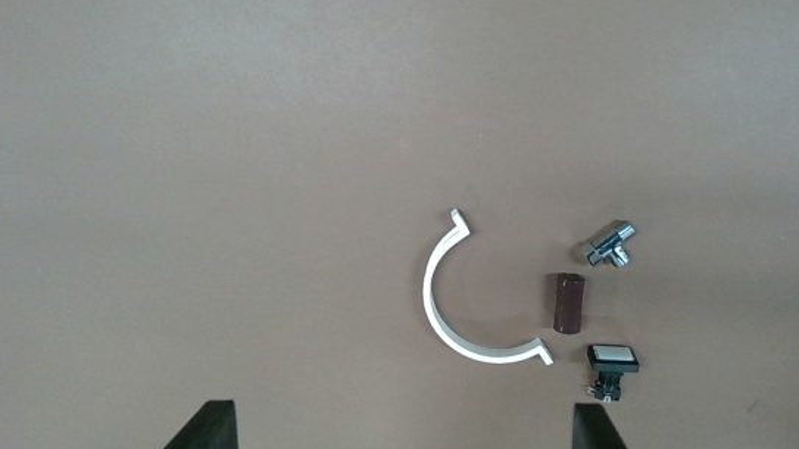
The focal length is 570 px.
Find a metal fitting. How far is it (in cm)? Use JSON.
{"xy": [604, 249], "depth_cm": 60.1}
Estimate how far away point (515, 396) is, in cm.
66.0
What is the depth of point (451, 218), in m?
0.62
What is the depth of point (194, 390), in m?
0.68
